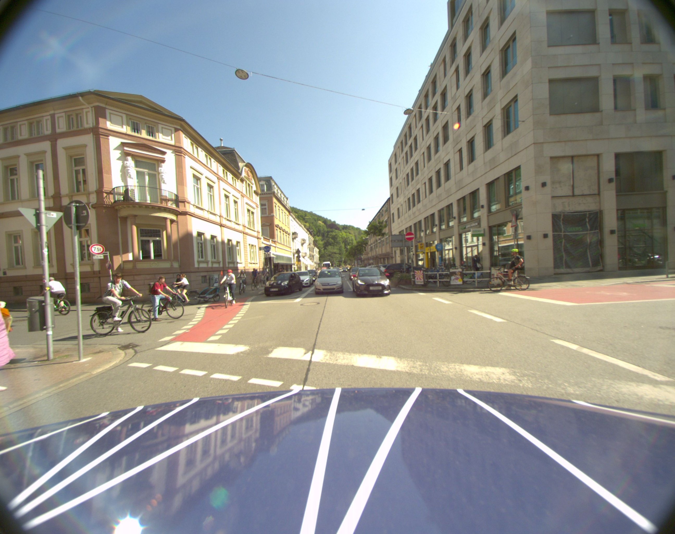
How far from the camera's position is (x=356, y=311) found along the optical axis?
27.3ft

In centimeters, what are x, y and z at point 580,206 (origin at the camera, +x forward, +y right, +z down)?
(1560, 1591, -414)

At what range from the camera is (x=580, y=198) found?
1557cm

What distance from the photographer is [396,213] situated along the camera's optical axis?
169 feet

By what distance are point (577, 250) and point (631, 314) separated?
12341 millimetres

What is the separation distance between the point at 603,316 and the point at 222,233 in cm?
2362

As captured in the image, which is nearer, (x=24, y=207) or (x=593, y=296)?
(x=593, y=296)

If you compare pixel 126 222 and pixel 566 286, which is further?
pixel 126 222

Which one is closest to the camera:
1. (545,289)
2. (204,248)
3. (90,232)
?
(545,289)

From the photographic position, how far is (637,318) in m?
6.04

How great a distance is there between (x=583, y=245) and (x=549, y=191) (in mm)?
4281

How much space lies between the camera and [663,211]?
1552 cm

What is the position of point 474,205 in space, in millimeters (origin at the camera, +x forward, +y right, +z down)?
(22738, 12979, -6126)

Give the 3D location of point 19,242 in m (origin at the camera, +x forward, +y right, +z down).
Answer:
(15.45, -20.84, -1.79)

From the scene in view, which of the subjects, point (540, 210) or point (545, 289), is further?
point (540, 210)

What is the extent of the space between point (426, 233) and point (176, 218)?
30708 millimetres

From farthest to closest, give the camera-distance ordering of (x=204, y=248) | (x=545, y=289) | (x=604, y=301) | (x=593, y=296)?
(x=204, y=248), (x=545, y=289), (x=593, y=296), (x=604, y=301)

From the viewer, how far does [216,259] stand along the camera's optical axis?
20696 mm

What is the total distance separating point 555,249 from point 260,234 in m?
30.4

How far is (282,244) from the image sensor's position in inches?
1754

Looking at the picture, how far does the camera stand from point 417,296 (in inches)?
463

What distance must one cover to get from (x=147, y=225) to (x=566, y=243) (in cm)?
2726

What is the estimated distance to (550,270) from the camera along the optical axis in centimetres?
1542
